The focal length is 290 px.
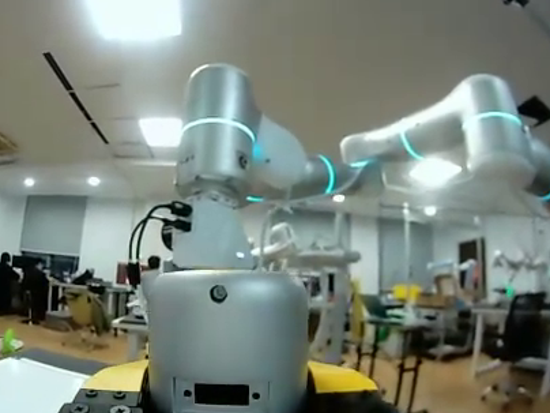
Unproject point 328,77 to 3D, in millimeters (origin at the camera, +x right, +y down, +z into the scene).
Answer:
(481, -1104, 2263)

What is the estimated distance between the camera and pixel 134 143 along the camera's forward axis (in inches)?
128.32

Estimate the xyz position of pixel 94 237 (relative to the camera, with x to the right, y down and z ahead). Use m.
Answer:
(-3.123, 0.481, 4.302)

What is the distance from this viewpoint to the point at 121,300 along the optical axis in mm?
3874

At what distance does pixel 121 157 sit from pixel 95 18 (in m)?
2.429

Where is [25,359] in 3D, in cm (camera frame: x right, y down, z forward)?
(-48.1, 28.6, 34.2)

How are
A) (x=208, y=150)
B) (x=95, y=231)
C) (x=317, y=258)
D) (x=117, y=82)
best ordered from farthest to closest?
(x=95, y=231) > (x=117, y=82) > (x=317, y=258) > (x=208, y=150)

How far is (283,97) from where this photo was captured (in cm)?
257.8

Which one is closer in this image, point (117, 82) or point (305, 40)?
point (305, 40)

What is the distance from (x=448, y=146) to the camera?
0.506 m

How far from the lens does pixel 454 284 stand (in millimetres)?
3310

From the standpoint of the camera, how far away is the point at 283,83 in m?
2.390

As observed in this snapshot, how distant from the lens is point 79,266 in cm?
408.5

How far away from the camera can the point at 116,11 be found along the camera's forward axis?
1.350 metres

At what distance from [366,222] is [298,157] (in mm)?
4703

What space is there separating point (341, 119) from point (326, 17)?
4.324ft

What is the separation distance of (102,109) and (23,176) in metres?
2.767

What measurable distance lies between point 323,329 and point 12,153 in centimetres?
455.7

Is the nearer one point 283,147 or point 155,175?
point 283,147

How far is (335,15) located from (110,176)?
393.3 centimetres

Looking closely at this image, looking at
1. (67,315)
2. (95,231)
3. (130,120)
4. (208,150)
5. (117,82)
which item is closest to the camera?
(208,150)

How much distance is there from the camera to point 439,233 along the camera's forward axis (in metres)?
4.763

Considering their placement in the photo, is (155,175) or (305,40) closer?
(305,40)
